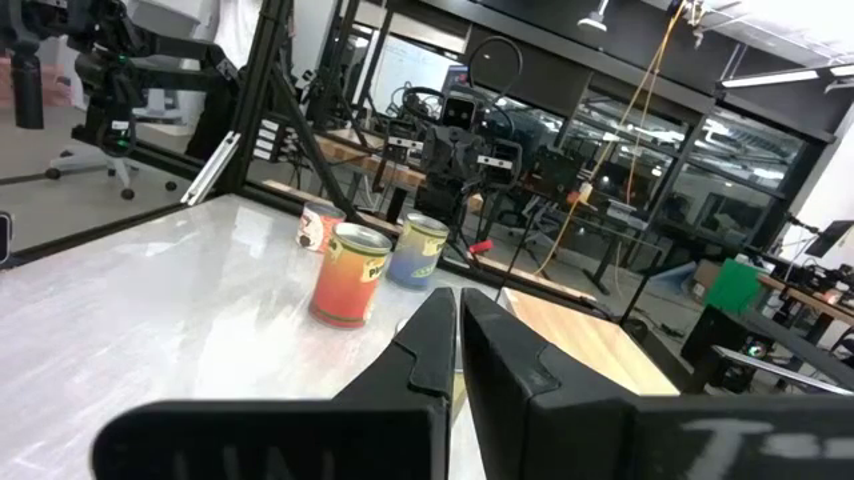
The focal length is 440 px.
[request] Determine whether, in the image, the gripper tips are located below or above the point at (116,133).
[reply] below
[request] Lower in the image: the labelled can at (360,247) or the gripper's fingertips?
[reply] the gripper's fingertips
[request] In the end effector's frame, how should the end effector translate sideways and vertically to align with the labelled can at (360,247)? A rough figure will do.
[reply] 3 in left; 4 in down
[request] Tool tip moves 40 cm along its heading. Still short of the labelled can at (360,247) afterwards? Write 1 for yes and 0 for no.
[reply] 0
